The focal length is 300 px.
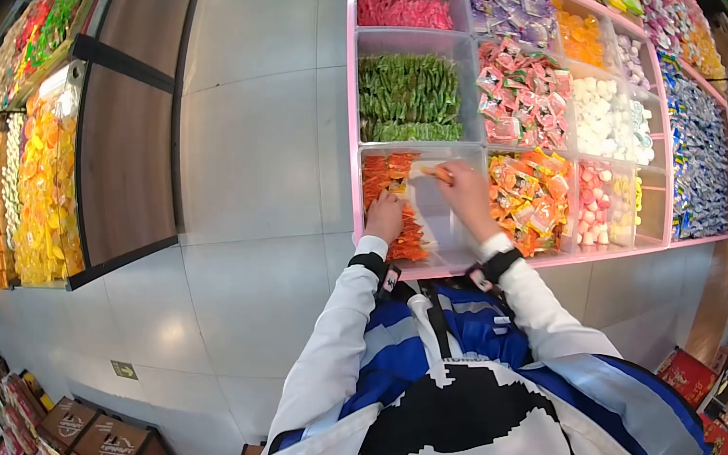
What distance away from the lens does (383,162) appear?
0.630 m

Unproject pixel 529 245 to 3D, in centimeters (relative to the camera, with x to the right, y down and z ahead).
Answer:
(36.1, 3.5, 57.4)

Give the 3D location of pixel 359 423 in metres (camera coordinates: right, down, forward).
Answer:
(-0.006, 0.147, 0.188)

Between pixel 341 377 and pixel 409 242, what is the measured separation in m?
0.385

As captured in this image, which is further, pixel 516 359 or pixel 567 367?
pixel 516 359

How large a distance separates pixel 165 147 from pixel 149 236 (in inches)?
16.10

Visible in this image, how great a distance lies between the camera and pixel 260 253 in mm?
1382

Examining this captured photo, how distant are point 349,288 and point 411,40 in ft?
1.894

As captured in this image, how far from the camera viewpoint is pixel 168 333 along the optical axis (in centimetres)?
139.3

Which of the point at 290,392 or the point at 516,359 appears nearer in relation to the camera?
the point at 290,392

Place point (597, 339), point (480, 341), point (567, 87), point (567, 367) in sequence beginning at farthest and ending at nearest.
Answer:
point (567, 87), point (480, 341), point (597, 339), point (567, 367)

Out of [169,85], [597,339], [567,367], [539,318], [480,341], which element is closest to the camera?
[567,367]

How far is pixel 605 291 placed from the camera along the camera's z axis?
132.6cm

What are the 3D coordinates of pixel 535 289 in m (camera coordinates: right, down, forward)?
(0.245, 0.087, 0.365)

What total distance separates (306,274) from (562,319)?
1.239 meters

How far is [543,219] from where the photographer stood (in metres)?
0.557

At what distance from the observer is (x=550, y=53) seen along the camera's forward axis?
0.508 meters

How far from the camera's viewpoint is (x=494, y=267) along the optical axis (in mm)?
420

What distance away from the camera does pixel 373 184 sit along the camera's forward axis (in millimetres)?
630

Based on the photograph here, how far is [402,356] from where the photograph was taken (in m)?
0.382

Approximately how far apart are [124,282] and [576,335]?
2.048m

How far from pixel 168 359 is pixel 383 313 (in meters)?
1.684

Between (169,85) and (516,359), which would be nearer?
(516,359)
